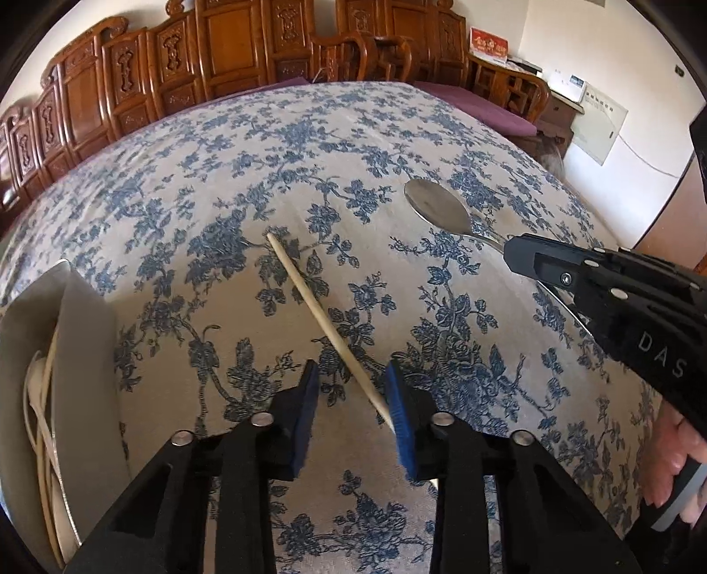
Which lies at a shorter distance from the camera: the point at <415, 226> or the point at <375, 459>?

The point at <375, 459>, it seems.

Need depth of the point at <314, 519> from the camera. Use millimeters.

Looks like 91 millimeters.

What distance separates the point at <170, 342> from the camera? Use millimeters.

Depth: 132 millimeters.

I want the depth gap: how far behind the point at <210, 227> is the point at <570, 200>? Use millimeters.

About 70 millimeters further away.

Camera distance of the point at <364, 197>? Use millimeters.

Its depth is about 208 millimeters.

